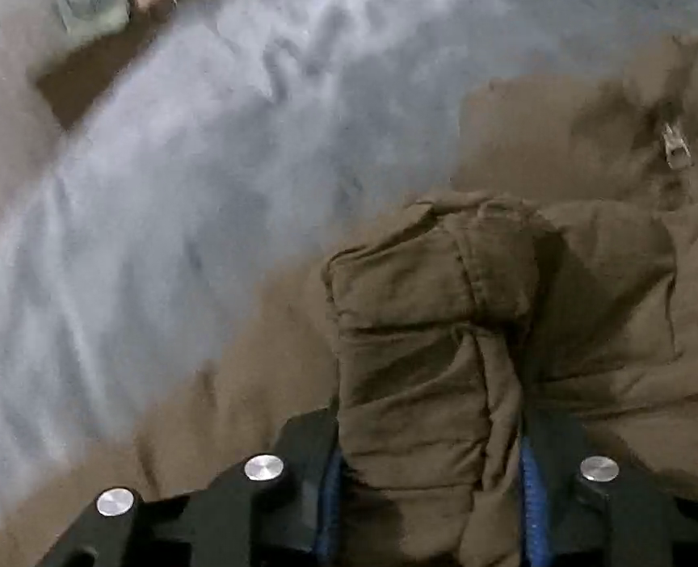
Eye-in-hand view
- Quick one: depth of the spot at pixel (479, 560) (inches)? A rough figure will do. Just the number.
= 3
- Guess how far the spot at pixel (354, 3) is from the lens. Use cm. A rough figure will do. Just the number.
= 74
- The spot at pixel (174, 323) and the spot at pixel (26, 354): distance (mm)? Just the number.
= 166
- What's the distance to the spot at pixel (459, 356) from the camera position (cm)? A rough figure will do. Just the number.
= 10
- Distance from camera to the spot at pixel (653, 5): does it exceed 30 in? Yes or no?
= No
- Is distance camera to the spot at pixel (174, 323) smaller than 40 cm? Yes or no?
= Yes
